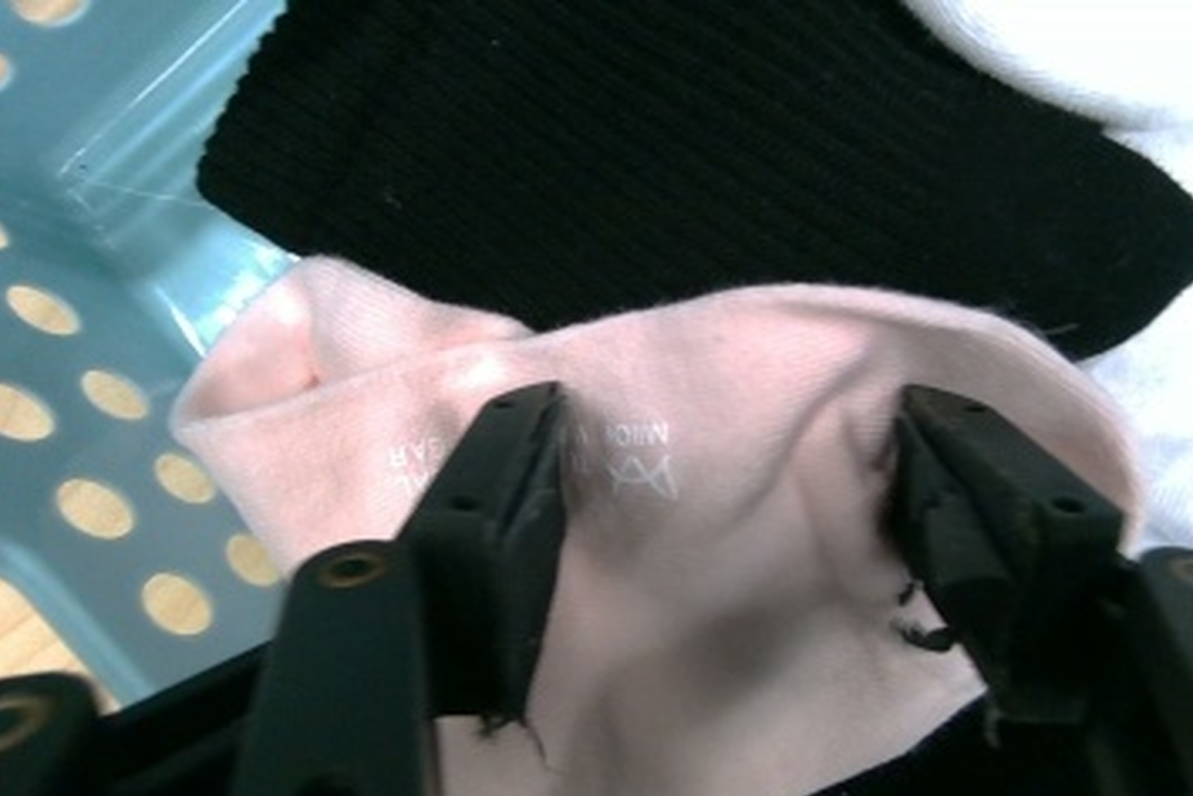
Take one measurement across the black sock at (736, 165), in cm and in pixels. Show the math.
True size ≈ 14.0 cm
Edges: (209, 136), (1185, 191)
Apparent size = √((1185 - 209)² + (191 - 136)²) = 978 px
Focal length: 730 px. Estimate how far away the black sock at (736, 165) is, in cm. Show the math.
Depth = focal length · true size / apparent size = 730 · 14.0 / 978 = 10.4 cm
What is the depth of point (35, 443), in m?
0.09
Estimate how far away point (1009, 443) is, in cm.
7.7
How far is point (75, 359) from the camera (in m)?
0.10
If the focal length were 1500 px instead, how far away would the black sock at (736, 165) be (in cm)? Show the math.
Depth = focal length · true size / apparent size = 1500 · 14.0 / 978 = 21.5 cm
